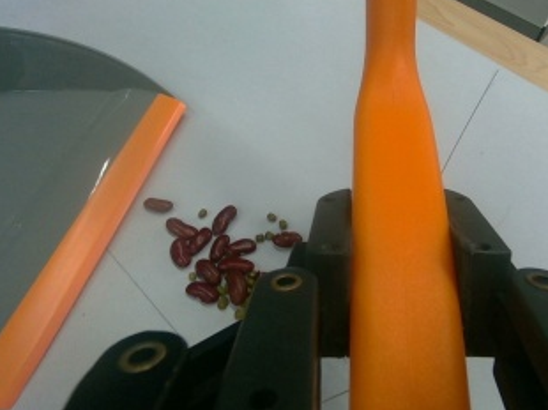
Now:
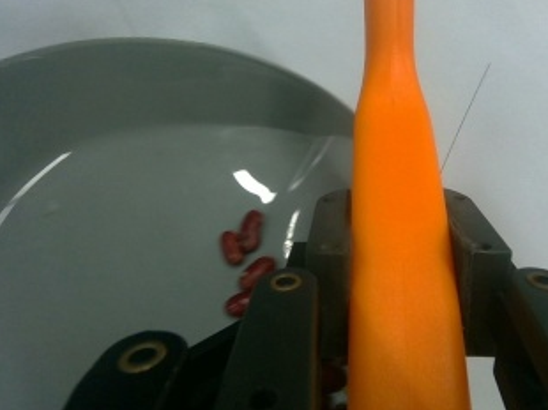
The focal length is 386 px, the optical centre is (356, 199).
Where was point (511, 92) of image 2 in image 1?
[268, 53]
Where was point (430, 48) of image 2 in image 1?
[207, 30]
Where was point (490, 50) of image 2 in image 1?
[255, 26]
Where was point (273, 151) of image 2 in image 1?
[75, 116]
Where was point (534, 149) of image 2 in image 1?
[281, 88]
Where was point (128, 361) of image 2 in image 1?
on the gripper
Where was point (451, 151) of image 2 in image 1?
[218, 97]
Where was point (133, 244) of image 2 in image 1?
out of view
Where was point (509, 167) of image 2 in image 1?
[262, 101]
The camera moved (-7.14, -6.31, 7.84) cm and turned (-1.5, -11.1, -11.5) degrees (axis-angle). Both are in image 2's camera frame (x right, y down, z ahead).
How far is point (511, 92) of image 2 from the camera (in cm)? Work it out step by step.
Same point in image 1: (268, 53)
Lens distortion: small
Corrected for the turn = (268, 53) rotated by (1.5, 11.1, 11.5) degrees = (375, 37)
Parallax in x = 375 - 511 = -136 px
Pixels from centre = 375 - 356 = 19 px
Depth = (focal length × move right - pixels from centre × move ahead) / parallax = (386 × (-7.14) - 19 × 7.84) / (-136) = (-2756.04 - 148.96) / (-136) = -2905 / (-136) = 21.4 cm
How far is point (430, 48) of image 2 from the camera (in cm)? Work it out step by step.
Same point in image 1: (207, 30)
Lens distortion: small
Corrected for the turn = (207, 30) rotated by (1.5, 11.1, 11.5) degrees = (322, 8)
Parallax in x = 322 - 430 = -108 px
Pixels from centre = 322 - 356 = -34 px
Depth = (focal length × move right - pixels from centre × move ahead) / parallax = (386 × (-7.14) - (-34) × 7.84) / (-108) = (-2756.04 - (-266.56)) / (-108) = -2489.48 / (-108) = 23.1 cm
